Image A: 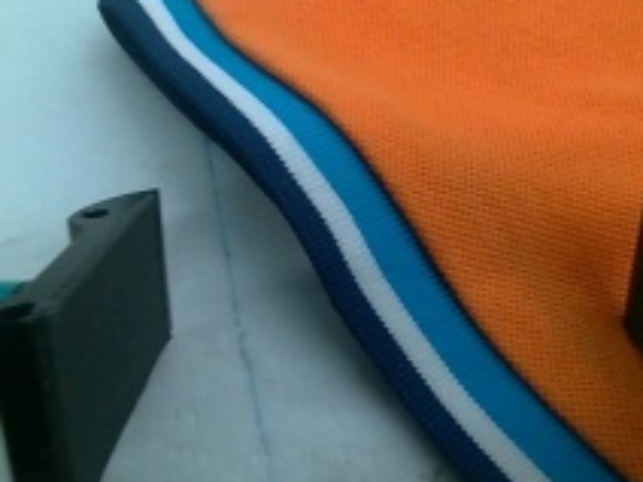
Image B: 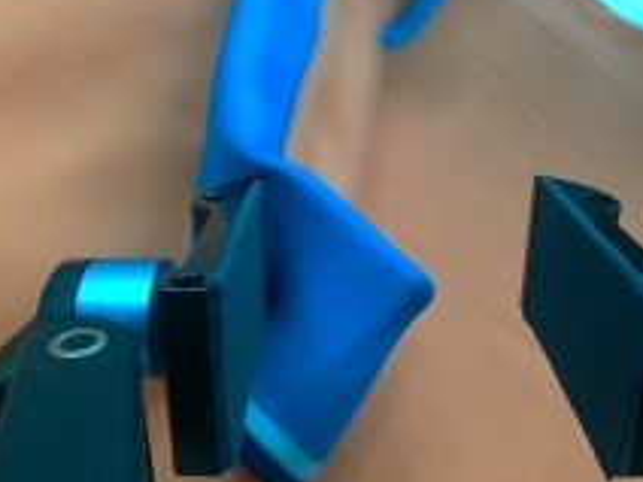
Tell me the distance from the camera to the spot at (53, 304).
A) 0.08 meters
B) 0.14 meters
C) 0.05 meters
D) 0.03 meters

A

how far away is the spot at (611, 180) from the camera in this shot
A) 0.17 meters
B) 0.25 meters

B

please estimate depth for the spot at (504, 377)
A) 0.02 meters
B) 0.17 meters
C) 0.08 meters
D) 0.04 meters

B

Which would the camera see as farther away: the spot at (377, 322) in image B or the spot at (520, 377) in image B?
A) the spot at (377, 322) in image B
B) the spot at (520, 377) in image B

B

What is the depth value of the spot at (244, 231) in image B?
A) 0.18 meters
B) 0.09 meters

B

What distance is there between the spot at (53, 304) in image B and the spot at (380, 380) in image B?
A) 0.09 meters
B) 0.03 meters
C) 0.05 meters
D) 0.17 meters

A

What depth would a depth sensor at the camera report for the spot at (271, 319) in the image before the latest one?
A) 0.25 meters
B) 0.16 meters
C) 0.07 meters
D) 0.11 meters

D

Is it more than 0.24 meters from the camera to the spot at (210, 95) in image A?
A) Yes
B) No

B

